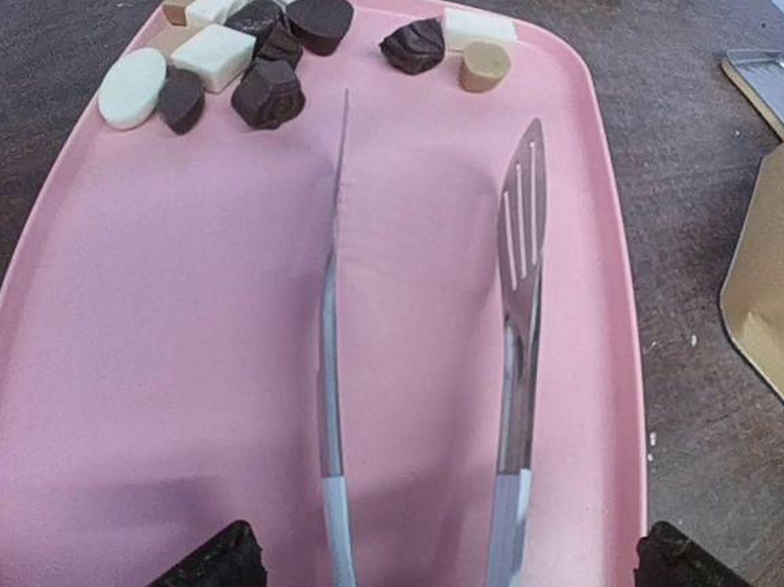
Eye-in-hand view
the dark chocolate at (414, 48) camera depth (mm) ... 170
the pink tray at (160, 294) distance from lens (mm) ... 128
the dark chocolate at (414, 48) in-plane gripper correction (mm) ... 16 left, 121 up
in-plane offset from the gripper axis to the pink tray at (160, 294) (mm) ... 94 left, 41 up
